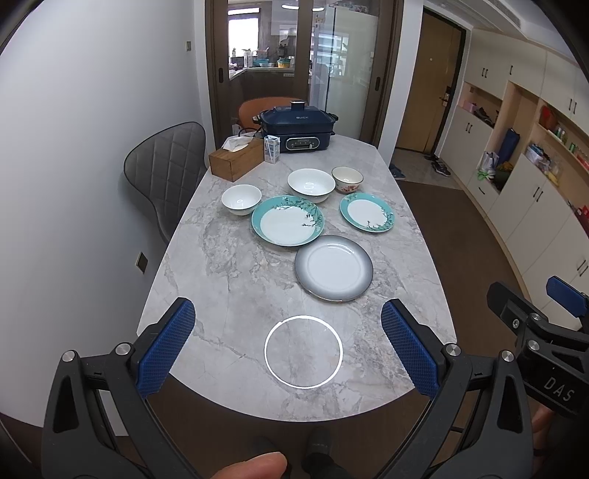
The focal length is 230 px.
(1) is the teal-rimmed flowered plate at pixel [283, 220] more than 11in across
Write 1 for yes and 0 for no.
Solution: 0
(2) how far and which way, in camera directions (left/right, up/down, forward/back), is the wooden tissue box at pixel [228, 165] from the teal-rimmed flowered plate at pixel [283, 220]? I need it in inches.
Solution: left: 7.8, then up: 8.0, then forward: 3.3
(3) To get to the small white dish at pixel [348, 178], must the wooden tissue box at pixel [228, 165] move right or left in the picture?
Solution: right
